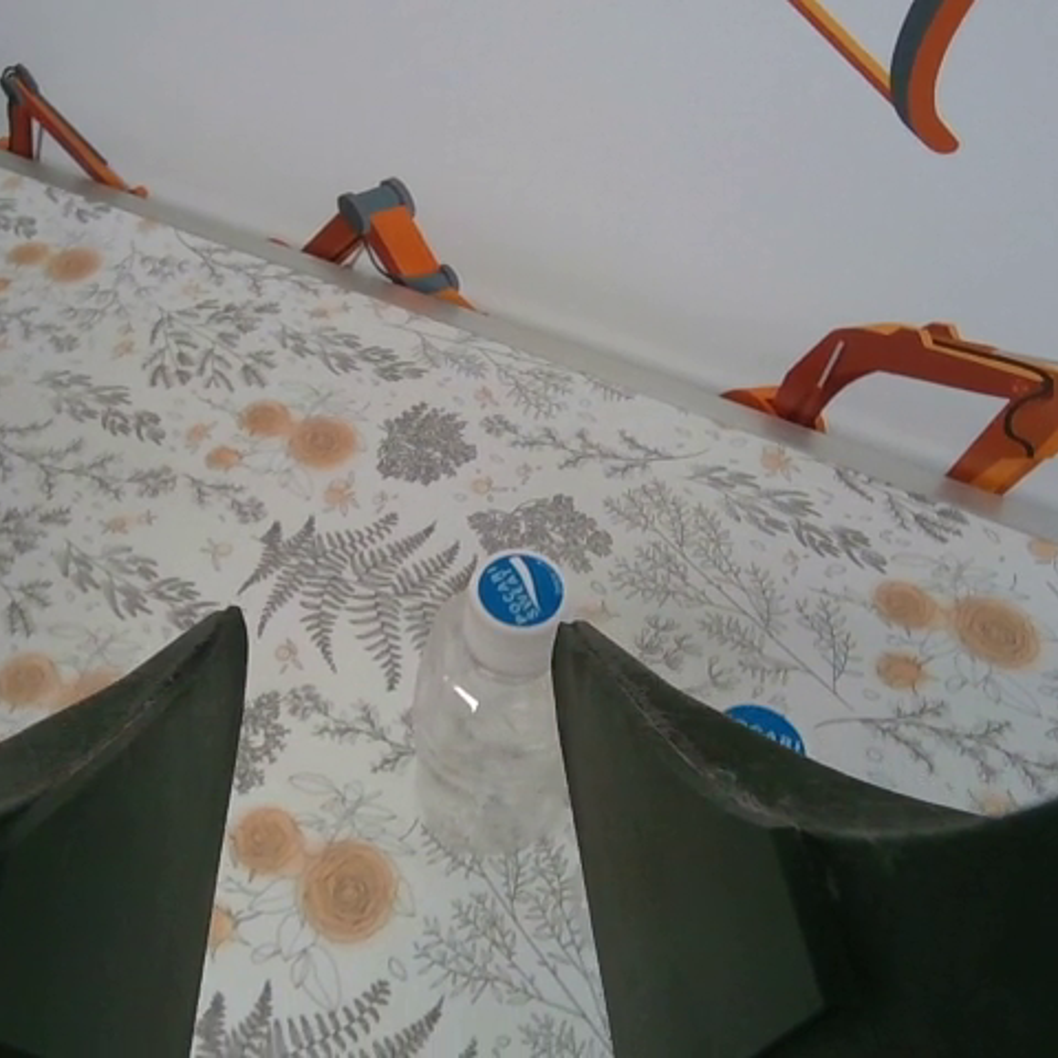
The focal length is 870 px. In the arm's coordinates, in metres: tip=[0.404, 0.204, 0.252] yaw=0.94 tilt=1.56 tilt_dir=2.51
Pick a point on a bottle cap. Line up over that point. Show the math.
Bottle cap: pixel (516, 594)
Where the gripper would land: (427, 970)
Offset right in the picture ≈ 0.029 m
Offset up in the picture ≈ 0.063 m
Picture right, in the arm's axes = (cos(yaw), sin(yaw)) = (cos(0.94), sin(0.94)) = (0.590, 0.808)
Picture up, in the arm's axes = (-sin(yaw), cos(yaw)) = (-0.808, 0.590)
Move = offset right × picture right + offset up × picture up = 0.029 × (0.590, 0.808) + 0.063 × (-0.808, 0.590) = (-0.034, 0.061) m
Goal = tip + move = (0.404, 0.204) + (-0.034, 0.061) = (0.370, 0.265) m
Length of the move = √((-0.034)² + 0.061²) = 0.070 m
Lined up before the move (within 0.02 m)? 0.070 ≥ 0.02, so no
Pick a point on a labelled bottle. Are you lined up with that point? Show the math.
Labelled bottle: pixel (490, 781)
Where the gripper would land: (427, 970)
Offset right in the picture ≈ 0.024 m
Offset up in the picture ≈ 0.045 m
Picture right, in the arm's axes = (cos(yaw), sin(yaw)) = (cos(0.94), sin(0.94)) = (0.590, 0.808)
Picture up, in the arm's axes = (-sin(yaw), cos(yaw)) = (-0.808, 0.590)
Move = offset right × picture right + offset up × picture up = 0.024 × (0.590, 0.808) + 0.045 × (-0.808, 0.590) = (-0.022, 0.046) m
Goal = tip + move = (0.404, 0.204) + (-0.022, 0.046) = (0.382, 0.250) m
Length of the move = √((-0.022)² + 0.046²) = 0.051 m
Lined up (within 0.02 m)? 0.051 ≥ 0.02, so no
